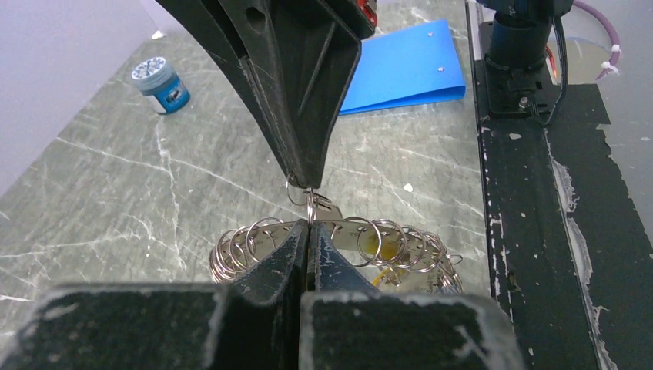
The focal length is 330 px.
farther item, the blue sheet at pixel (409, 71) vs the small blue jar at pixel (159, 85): small blue jar
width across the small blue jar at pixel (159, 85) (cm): 6.2
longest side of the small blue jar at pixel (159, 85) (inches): 3.5
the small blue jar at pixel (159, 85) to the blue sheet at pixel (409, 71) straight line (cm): 38.1
